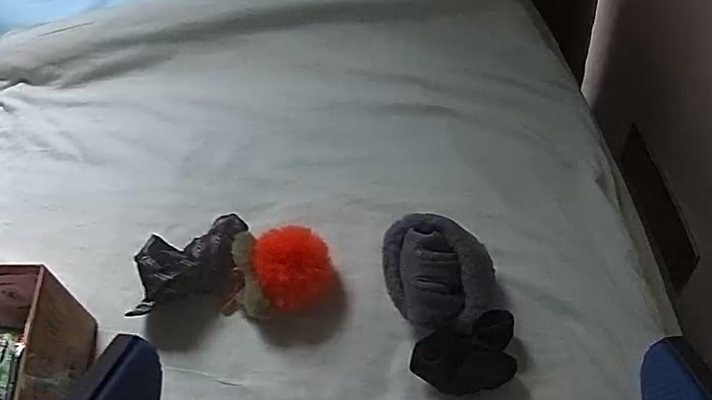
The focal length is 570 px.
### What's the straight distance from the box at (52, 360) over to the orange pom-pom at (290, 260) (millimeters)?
approximately 212 mm

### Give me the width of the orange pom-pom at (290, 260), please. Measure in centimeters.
approximately 6.0 cm

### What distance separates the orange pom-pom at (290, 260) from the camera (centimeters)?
approximately 43.1 cm

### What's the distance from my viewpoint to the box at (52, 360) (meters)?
approximately 0.372 m

